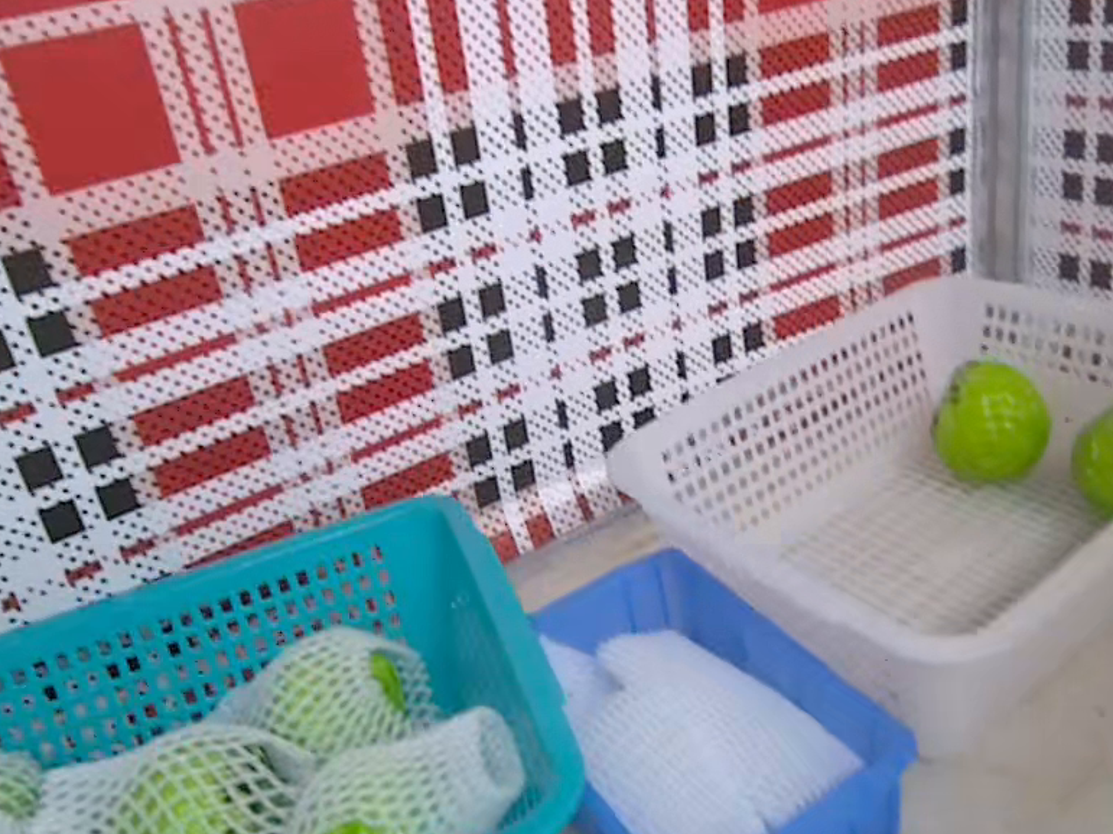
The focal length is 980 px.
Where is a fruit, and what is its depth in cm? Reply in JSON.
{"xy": [995, 414], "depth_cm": 63.7}
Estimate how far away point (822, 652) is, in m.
0.481
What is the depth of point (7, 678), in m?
0.513
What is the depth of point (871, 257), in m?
0.852
